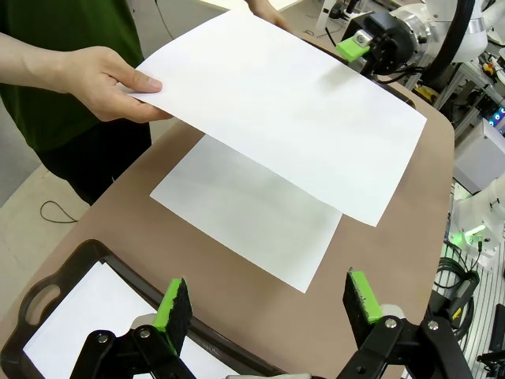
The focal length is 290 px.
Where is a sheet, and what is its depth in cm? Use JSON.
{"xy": [255, 212], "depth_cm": 47.1}
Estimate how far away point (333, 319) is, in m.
0.404
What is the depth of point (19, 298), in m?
0.322
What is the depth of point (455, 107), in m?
2.060
